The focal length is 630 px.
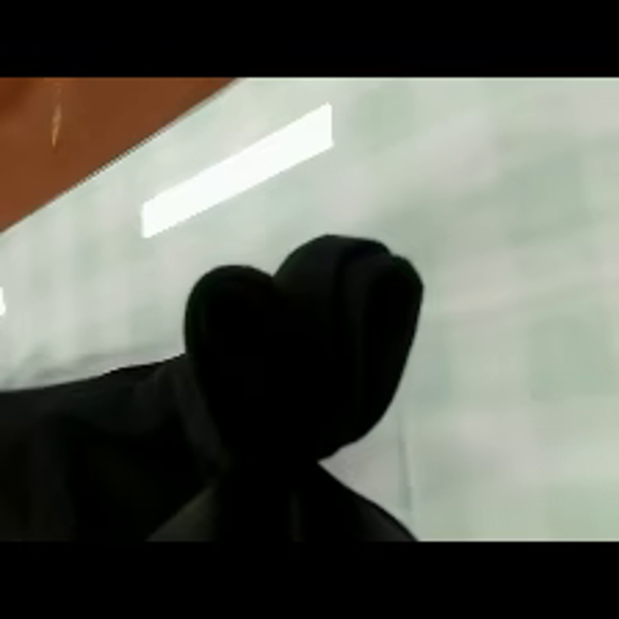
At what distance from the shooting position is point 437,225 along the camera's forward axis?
331 mm

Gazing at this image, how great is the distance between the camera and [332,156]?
0.380 m

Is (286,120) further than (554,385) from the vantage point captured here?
Yes

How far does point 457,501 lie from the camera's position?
1.038ft

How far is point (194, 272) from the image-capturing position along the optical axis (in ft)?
1.482

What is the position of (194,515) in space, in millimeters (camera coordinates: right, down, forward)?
(-17, 39, 143)

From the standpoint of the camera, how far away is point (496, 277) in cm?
30.7

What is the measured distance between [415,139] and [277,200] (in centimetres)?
10.0

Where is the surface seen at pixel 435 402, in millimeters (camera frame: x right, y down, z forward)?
(85, 30, 324)

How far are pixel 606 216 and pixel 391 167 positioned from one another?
117mm

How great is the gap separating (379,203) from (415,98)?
0.058 m

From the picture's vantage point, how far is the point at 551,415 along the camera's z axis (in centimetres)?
28.7

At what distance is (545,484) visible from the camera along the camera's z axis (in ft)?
0.948

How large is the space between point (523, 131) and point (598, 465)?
0.158m

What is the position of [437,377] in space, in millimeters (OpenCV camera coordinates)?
(86, 17, 323)

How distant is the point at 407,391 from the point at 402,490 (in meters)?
0.053

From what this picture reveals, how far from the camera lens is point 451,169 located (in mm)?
327

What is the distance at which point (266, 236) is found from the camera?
0.410m

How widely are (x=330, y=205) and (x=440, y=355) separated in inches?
4.58
